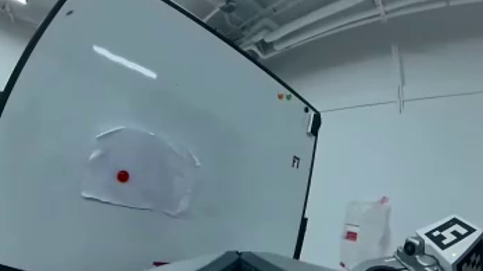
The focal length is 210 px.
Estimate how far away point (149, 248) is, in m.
0.574
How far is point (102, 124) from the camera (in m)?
0.510
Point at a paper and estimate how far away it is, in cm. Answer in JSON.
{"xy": [142, 170], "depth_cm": 57.4}
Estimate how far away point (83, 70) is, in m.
0.478
